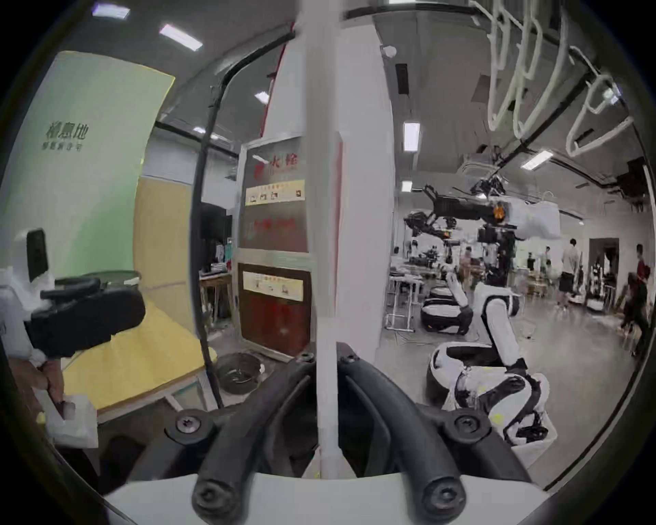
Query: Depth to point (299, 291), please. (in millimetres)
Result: Approx. 1082 millimetres.
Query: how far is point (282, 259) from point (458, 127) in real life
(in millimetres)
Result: Approx. 4659 millimetres.
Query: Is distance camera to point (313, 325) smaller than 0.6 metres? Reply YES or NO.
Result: NO.
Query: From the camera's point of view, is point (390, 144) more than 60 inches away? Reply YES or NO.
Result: NO.
